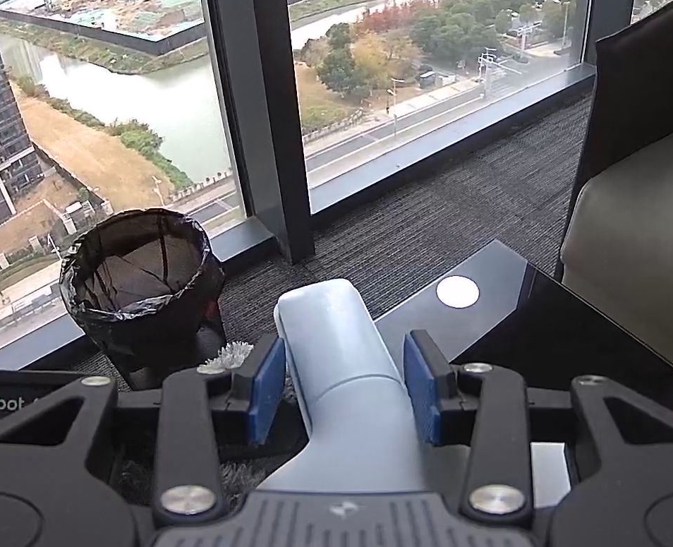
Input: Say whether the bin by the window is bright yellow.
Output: No, it's black.
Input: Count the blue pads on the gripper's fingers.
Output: There are two blue pads.
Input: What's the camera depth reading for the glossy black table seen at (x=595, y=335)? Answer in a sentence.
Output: The glossy black table seen at (x=595, y=335) sits 47.1 cm from the camera.
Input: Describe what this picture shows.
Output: A black gripper with its jaws on either side of a pale, smooth handle-like object, in a carpeted room with a lined bin, a glossy black table and a chair beside tall windows overlooking a river and a road.
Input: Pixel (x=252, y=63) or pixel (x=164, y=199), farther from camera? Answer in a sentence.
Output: Comparing how far pixel (x=252, y=63) and pixel (x=164, y=199) are from the camera, the farther is pixel (x=164, y=199).
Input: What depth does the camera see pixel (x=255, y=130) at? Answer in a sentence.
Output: From where the picture was taken, pixel (x=255, y=130) is about 110.4 cm away.
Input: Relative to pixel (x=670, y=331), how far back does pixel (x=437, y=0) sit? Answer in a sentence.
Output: Pixel (x=437, y=0) sits deeper in the scene than pixel (x=670, y=331), by 66.8 cm.
